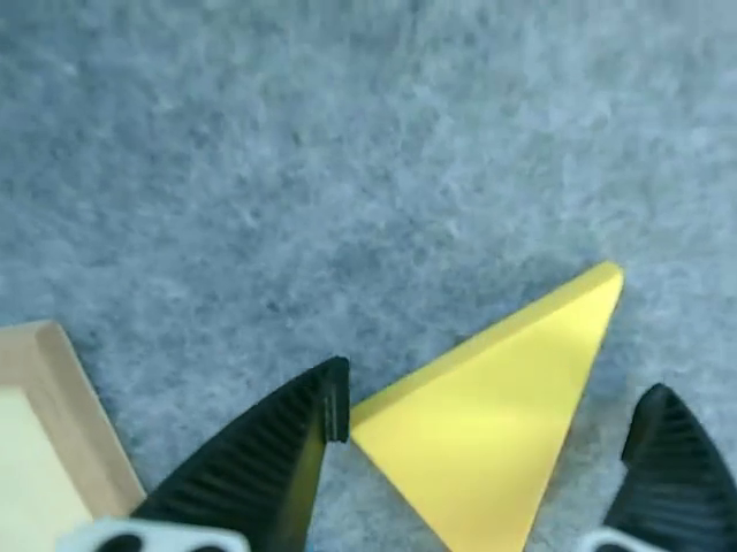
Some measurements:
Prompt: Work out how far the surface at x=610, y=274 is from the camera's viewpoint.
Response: It's about 105 millimeters away.

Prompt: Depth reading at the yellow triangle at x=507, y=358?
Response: The yellow triangle at x=507, y=358 sits about 108 millimeters away.

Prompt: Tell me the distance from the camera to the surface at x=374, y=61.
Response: Looks like 98 millimeters.

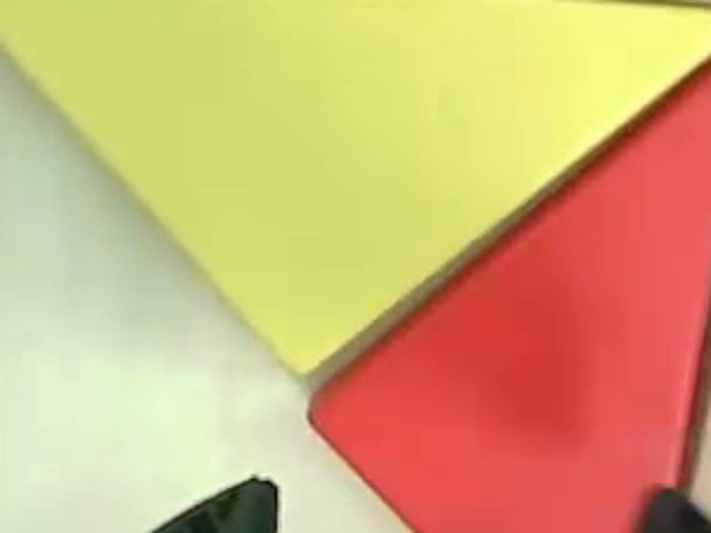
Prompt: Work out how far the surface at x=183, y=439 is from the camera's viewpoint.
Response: It's about 152 millimeters away.

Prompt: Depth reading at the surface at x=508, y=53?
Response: The surface at x=508, y=53 sits about 128 millimeters away.

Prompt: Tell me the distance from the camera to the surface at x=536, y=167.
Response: Looks like 131 millimeters.

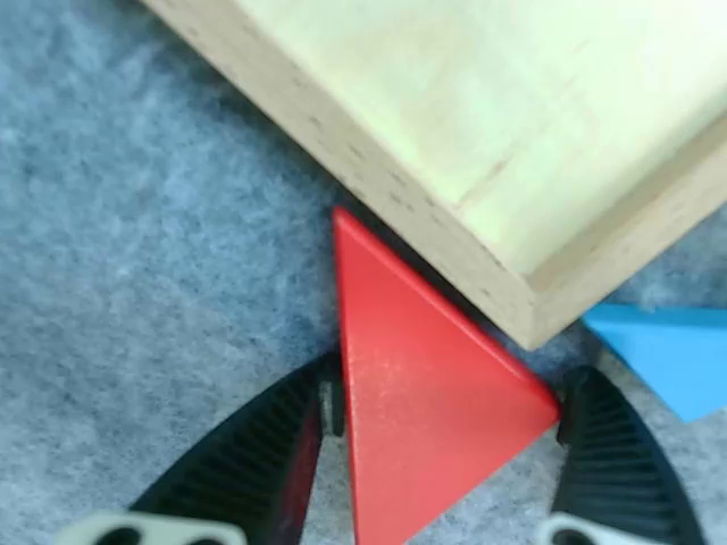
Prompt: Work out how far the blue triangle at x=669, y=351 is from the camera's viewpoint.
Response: It's about 97 millimeters away.

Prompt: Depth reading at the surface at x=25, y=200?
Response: The surface at x=25, y=200 sits about 97 millimeters away.

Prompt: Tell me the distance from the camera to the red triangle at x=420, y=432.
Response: Looks like 109 millimeters.

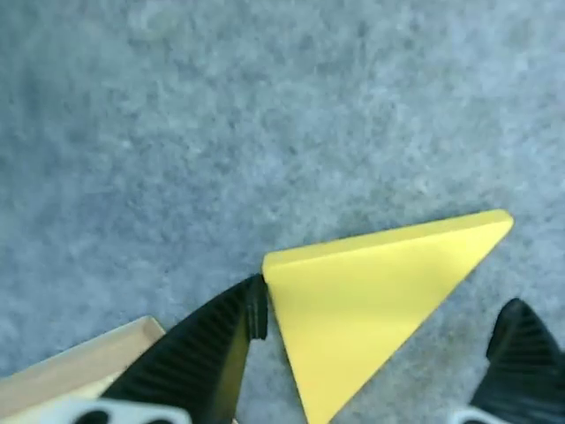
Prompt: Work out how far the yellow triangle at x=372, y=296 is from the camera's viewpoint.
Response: It's about 112 millimeters away.

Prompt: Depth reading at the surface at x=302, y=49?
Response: The surface at x=302, y=49 sits about 97 millimeters away.

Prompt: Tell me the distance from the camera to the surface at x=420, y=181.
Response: Looks like 108 millimeters.

